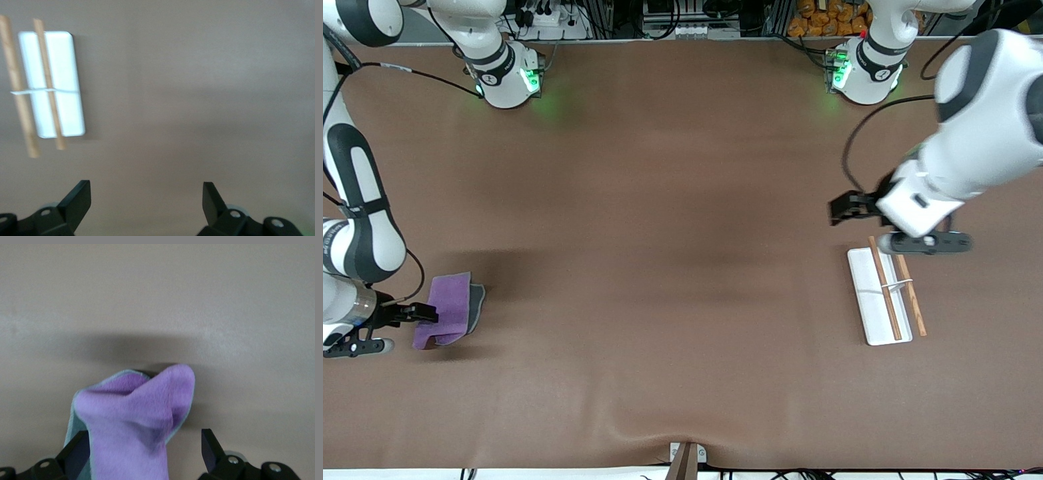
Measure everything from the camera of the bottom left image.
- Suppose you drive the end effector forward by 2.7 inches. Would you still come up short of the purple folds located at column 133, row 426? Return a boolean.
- False
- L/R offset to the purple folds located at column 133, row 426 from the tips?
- 0.6 inches left, more or less.
